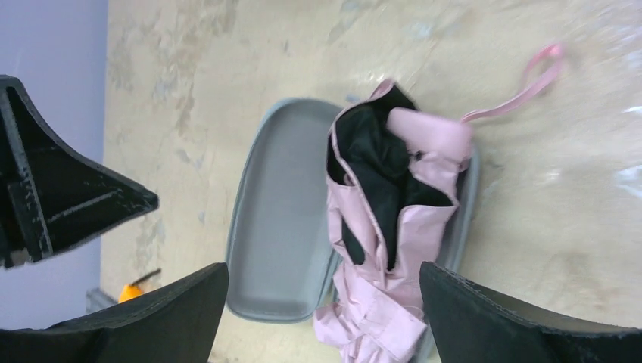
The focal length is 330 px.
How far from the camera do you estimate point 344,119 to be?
0.666 ft

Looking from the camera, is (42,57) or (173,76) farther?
(42,57)

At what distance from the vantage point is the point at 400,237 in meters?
0.182

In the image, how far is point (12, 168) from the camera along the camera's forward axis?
0.169 m

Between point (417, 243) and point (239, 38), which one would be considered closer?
point (417, 243)

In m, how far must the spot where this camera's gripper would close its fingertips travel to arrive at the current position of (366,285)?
0.071

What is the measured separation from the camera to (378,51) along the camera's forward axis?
0.269 metres

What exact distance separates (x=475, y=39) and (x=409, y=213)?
0.136 metres

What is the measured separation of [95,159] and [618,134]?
756mm

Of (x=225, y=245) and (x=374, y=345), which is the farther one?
(x=225, y=245)

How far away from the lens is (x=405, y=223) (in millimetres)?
180

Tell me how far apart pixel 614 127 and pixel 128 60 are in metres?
0.652

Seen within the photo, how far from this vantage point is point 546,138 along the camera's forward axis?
199 mm

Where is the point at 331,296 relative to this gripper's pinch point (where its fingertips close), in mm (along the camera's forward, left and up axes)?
(132, -7, -58)

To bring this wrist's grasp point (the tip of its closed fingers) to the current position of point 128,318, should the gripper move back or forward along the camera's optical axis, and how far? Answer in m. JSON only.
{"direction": "back", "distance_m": 0.070}

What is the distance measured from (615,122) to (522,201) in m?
0.063

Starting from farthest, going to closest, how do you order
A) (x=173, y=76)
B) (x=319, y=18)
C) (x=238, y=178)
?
(x=173, y=76)
(x=238, y=178)
(x=319, y=18)

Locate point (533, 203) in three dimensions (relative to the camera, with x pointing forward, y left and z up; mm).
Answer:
(203, -129, -11)

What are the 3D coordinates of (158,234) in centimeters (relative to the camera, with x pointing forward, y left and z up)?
(48.9, 25.2, -7.3)

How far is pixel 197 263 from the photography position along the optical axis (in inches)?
16.76

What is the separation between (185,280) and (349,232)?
115 millimetres

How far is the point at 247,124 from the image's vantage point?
366 mm

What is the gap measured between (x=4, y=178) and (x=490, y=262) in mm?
285

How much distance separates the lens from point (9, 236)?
0.171m

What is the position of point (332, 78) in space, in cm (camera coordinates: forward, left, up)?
(29.6, -0.5, 9.7)

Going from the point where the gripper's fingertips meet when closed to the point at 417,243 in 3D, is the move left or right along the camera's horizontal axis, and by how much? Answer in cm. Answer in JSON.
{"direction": "right", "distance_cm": 5.3}

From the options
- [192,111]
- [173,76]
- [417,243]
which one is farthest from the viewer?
[173,76]
